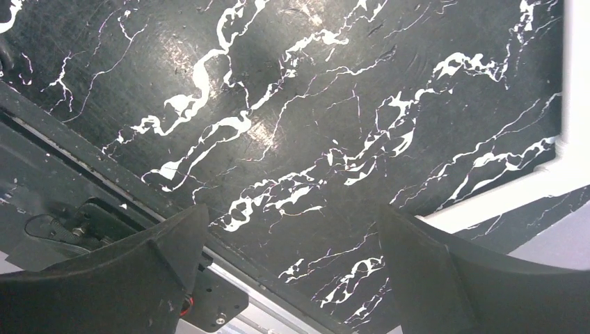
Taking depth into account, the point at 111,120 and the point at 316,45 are 0.17 metres apart.
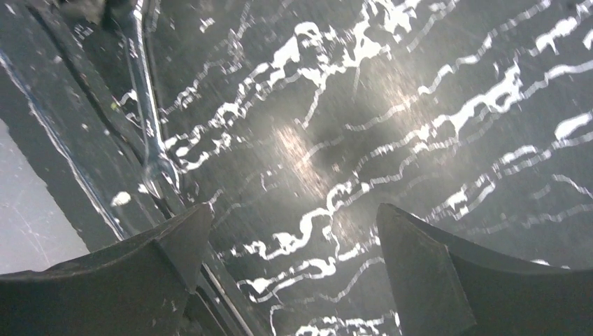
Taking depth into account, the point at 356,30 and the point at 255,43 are 0.09 metres apart.
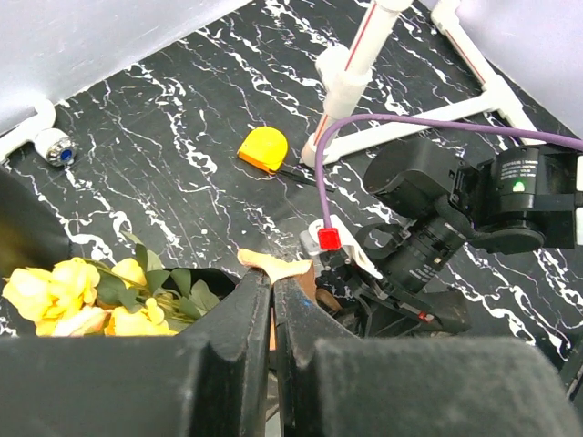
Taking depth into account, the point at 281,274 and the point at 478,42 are 0.76 metres apart.
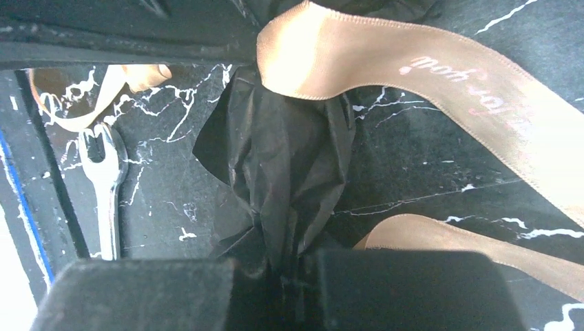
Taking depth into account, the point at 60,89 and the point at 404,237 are 0.27 metres apart.
